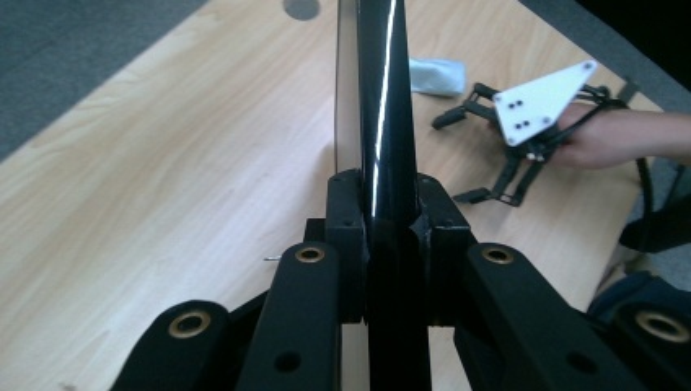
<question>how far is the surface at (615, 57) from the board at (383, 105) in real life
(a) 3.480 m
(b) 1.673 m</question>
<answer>b</answer>
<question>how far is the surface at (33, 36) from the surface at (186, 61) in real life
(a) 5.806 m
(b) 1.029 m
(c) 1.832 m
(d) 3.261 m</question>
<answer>b</answer>
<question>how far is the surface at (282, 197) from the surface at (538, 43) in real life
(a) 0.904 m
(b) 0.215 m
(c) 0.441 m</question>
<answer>c</answer>
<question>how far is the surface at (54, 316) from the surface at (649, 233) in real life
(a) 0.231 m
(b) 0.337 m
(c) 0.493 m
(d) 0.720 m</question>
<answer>d</answer>
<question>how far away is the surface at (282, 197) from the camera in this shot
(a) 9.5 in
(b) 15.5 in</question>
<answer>b</answer>
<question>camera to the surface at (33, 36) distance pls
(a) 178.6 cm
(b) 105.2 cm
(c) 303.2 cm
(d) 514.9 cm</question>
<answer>b</answer>
